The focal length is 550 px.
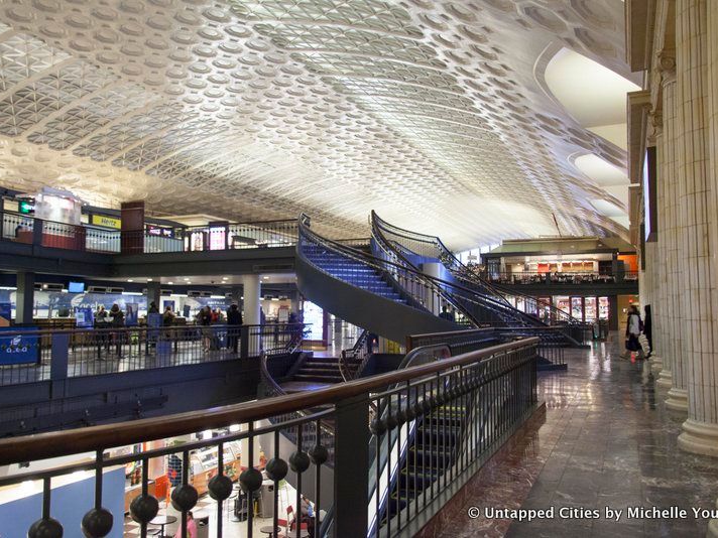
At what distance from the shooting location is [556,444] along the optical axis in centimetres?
539

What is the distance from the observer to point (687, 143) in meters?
5.60

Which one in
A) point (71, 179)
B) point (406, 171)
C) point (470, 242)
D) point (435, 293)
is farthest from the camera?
point (470, 242)

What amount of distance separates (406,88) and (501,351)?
20.3 m

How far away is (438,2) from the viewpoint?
1481 cm

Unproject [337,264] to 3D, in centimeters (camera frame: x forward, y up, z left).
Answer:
(1518, 13, 60)

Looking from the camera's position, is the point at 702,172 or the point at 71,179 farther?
the point at 71,179

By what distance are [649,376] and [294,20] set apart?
16482 millimetres

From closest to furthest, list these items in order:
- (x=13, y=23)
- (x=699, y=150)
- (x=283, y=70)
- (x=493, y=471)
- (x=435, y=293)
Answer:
(x=493, y=471) → (x=699, y=150) → (x=435, y=293) → (x=13, y=23) → (x=283, y=70)

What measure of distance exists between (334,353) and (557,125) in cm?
1142

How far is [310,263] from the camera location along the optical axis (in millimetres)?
14694

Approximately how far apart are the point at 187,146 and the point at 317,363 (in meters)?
18.9

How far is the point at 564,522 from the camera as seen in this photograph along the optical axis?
342cm

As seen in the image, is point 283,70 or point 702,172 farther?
point 283,70

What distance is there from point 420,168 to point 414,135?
7.76m

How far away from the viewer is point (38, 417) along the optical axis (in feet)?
33.6

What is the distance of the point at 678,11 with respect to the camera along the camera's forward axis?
5217mm

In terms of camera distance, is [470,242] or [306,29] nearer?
[306,29]

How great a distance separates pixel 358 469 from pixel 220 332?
14260mm

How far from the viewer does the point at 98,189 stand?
34007mm

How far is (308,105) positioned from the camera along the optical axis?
28.4m

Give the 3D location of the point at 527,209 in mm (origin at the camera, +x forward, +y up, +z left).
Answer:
(45791, 4965, -13966)

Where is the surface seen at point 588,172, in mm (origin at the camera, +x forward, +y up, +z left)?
(22146, 3850, -9167)
